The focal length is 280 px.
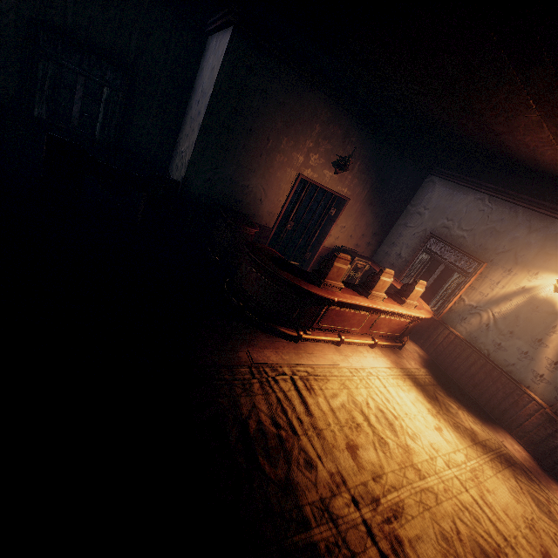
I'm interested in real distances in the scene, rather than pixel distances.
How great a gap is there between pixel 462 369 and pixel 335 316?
364 cm

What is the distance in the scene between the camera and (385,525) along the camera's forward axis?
8.68 ft

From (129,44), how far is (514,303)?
9.23m

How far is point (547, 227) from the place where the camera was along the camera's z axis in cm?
545

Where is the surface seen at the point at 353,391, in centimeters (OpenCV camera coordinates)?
(111, 168, 414)

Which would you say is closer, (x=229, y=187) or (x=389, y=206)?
(x=229, y=187)

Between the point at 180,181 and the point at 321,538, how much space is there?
5256mm

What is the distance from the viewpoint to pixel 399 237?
318 inches

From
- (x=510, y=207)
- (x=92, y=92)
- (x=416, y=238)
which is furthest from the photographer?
(x=92, y=92)

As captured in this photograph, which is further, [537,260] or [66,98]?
[66,98]

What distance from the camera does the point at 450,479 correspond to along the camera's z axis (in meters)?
3.54

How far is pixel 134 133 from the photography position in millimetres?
6262

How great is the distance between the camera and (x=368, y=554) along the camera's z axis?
236 cm

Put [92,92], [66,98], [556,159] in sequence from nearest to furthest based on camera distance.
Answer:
[556,159] < [66,98] < [92,92]

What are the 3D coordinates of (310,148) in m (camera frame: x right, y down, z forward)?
(0.68, -2.79, 5.98)

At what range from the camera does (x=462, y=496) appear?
3.39 metres

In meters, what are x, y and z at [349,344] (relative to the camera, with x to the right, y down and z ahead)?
(1.36, 1.27, 5.40)

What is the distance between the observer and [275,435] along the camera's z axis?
9.55 feet

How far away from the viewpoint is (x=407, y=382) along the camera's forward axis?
5.16m

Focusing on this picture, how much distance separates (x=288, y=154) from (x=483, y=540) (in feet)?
21.2

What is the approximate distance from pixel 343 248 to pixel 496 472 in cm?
530

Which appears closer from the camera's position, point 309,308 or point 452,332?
point 309,308

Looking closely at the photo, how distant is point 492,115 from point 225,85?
3986 mm
